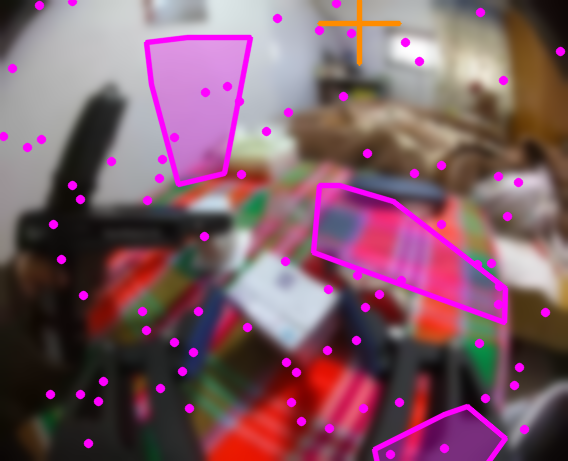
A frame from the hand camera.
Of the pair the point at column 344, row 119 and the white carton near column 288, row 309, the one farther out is the point at column 344, row 119.
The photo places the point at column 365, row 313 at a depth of 8.6 centimetres.
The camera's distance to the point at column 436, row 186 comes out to 25.7 centimetres.
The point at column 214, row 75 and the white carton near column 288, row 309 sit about 142.4 centimetres from each other.
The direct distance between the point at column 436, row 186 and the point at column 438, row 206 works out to 3.5 centimetres.
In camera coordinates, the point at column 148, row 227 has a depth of 11.3 centimetres.
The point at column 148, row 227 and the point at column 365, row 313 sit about 12.4 centimetres from each other.
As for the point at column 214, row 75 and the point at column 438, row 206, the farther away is the point at column 214, row 75.
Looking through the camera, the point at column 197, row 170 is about 44.4 centimetres away.
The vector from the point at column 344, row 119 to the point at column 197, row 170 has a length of 59.9 centimetres.
